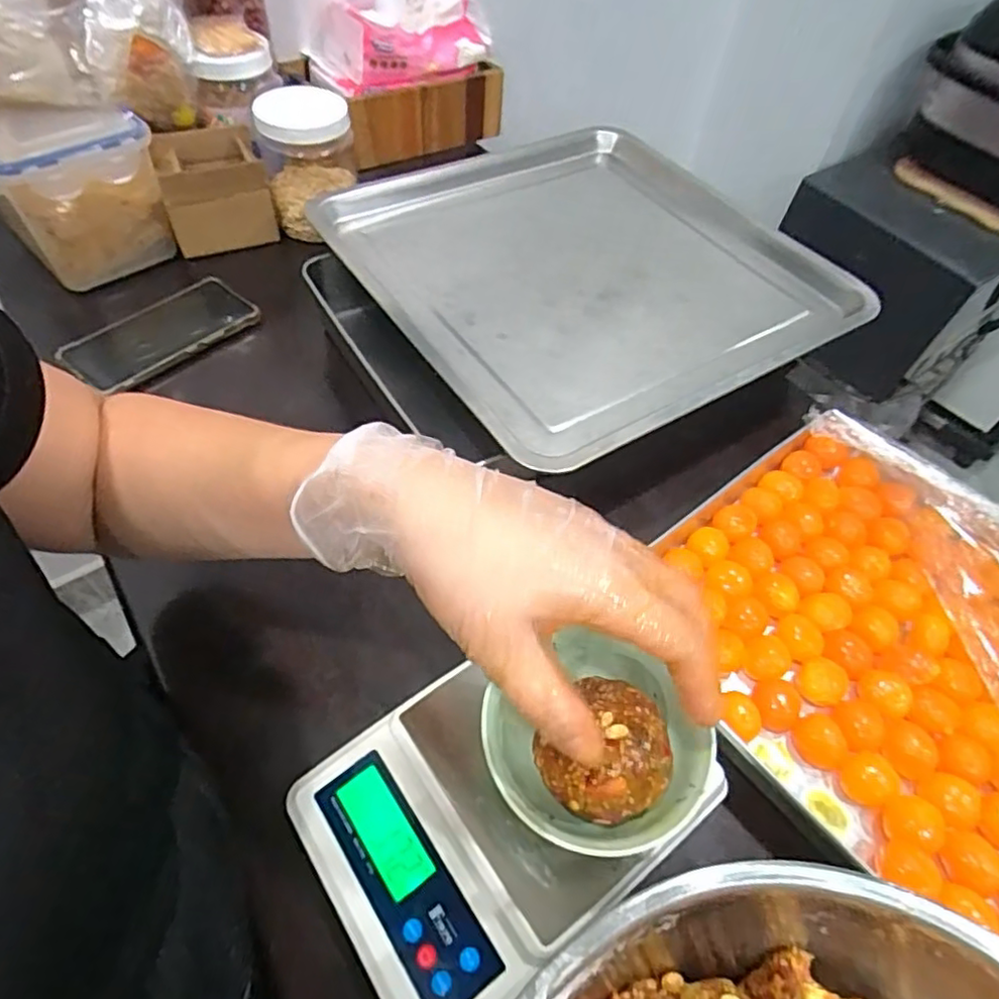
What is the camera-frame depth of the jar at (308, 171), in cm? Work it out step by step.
Opposite edges: (293, 85), (319, 242)
Real size parallel to the image plane ≈ 17.2 cm
Size in the image = √((319 - 293)² + (242 - 85)²) = 159 px
Focal length ≈ 630 px
Depth = focal length × real size / size in the image = 630 × 17.2 / 159 = 68.2 cm
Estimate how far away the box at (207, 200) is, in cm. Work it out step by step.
Opposite edges: (200, 128), (230, 252)
Real size parallel to the image plane ≈ 13.2 cm
Size in the image = √((230 - 200)² + (252 - 128)²) = 128 px
Depth = focal length × real size / size in the image = 630 × 13.2 / 128 = 65.0 cm
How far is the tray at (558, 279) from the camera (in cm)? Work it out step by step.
Opposite edges: (309, 209), (878, 312)
Real size parallel to the image plane ≈ 53.7 cm
Size in the image = √((878 - 309)² + (312 - 209)²) = 578 px
Depth = focal length × real size / size in the image = 630 × 53.7 / 578 = 58.5 cm
